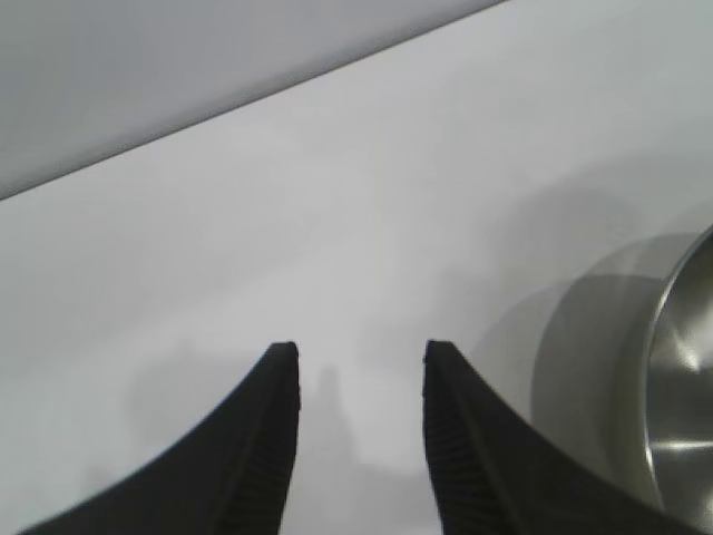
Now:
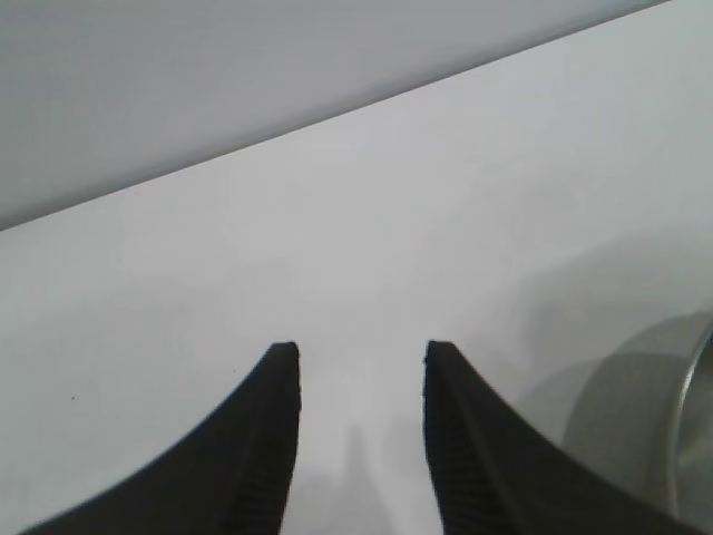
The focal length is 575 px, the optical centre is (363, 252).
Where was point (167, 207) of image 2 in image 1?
[85, 211]
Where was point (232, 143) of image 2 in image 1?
[154, 131]
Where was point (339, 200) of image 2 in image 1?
[273, 198]
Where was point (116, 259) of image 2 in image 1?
[33, 272]
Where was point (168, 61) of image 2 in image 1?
[70, 62]
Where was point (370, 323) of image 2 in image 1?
[307, 334]
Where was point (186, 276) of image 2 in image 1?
[112, 290]
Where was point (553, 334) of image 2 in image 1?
[487, 338]
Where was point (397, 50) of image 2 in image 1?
[331, 28]
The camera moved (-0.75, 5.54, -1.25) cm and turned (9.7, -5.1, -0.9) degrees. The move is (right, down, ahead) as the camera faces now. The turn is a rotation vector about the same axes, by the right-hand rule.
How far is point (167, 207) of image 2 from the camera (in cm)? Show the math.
In image 1: (85, 211)
Lens distortion: small
Corrected for the turn = (85, 211) rotated by (-9.7, 5.1, 0.9) degrees = (145, 305)
Parallax in y = 305 - 207 = 98 px
Pixels from centre = 305 - 252 = 53 px
Depth = (focal length * move down - pixels from centre * move ahead) / parallax = (575 * 5.54 - 53 * (-1.25)) / 98 = (3185.5 - (-66.25)) / 98 = 3251.75 / 98 = 33.2 cm
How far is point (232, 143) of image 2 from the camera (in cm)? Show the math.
In image 1: (154, 131)
Lens distortion: small
Corrected for the turn = (154, 131) rotated by (-9.7, 5.1, 0.9) degrees = (215, 229)
Parallax in y = 229 - 143 = 86 px
Pixels from centre = 229 - 252 = -23 px
Depth = (focal length * move down - pixels from centre * move ahead) / parallax = (575 * 5.54 - (-23) * (-1.25)) / 86 = (3185.5 - 28.75) / 86 = 3156.75 / 86 = 36.7 cm
